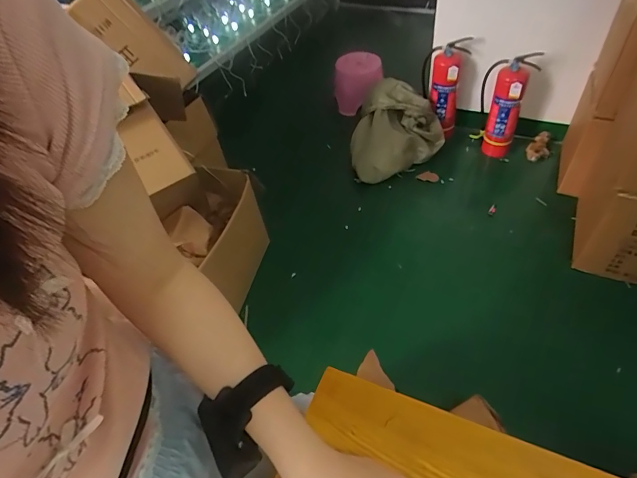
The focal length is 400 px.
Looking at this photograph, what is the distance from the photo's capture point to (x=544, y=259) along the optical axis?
143.8cm

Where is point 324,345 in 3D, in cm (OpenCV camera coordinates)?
(2.8, 39.6, 148.5)

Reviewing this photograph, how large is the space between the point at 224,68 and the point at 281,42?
0.423 meters

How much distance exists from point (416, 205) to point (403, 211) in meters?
0.062

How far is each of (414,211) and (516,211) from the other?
42.9 cm

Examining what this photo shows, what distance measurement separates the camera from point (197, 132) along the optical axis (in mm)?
1429

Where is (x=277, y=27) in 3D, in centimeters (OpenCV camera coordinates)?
(-22.9, -122.8, 233.5)

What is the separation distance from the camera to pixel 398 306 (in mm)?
1504

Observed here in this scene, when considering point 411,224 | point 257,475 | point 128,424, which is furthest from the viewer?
point 411,224

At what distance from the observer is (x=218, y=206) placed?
139.7 cm

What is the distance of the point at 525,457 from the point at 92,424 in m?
0.368

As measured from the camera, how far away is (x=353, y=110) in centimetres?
206.0

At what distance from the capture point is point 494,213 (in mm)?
1571

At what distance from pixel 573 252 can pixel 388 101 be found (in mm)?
994

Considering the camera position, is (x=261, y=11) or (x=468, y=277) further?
(x=261, y=11)

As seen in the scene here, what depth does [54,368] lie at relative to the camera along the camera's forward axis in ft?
0.682

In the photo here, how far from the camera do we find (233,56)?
7.492 feet

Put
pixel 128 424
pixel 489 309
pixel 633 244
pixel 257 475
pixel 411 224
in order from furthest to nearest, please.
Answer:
pixel 411 224, pixel 489 309, pixel 633 244, pixel 257 475, pixel 128 424

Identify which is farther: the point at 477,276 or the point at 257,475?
the point at 477,276

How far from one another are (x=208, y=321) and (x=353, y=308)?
1.253 metres

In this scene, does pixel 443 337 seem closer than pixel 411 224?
Yes

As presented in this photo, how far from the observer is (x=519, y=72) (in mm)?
1510

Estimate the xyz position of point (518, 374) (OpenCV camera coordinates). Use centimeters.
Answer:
(71.9, 48.6, 135.9)
